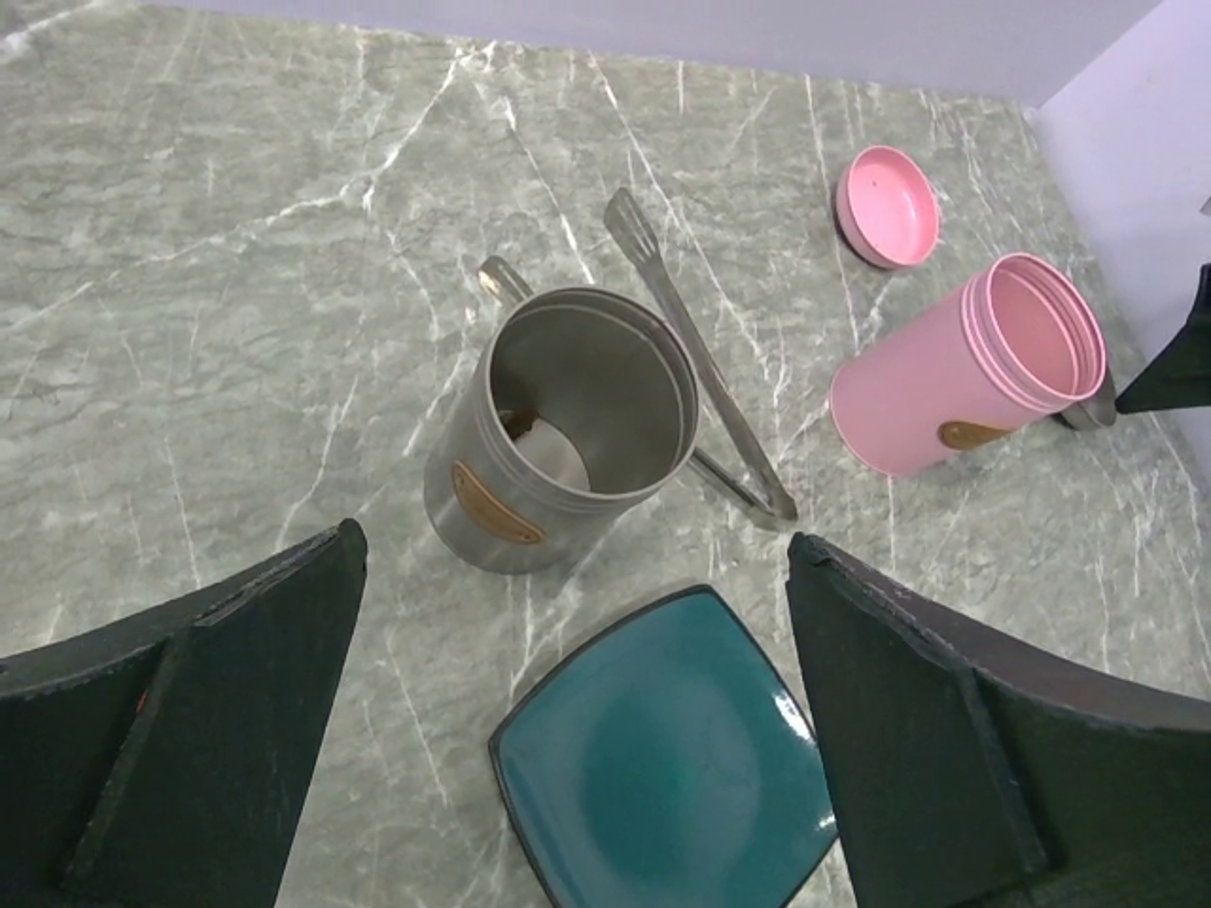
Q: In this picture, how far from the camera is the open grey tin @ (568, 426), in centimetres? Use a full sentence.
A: The open grey tin @ (568, 426) is at a depth of 45.9 centimetres.
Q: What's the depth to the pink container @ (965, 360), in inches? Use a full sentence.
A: The pink container @ (965, 360) lies at roughly 18.7 inches from the camera.
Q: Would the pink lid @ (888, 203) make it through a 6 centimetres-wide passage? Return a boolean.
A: False
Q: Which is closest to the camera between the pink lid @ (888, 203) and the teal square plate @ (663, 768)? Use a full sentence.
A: Of the two, the pink lid @ (888, 203) and the teal square plate @ (663, 768), the one nearest the camera is the teal square plate.
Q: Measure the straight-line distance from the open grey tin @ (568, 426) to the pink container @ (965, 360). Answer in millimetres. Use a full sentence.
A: Measured point to point, the open grey tin @ (568, 426) and the pink container @ (965, 360) are 259 millimetres apart.
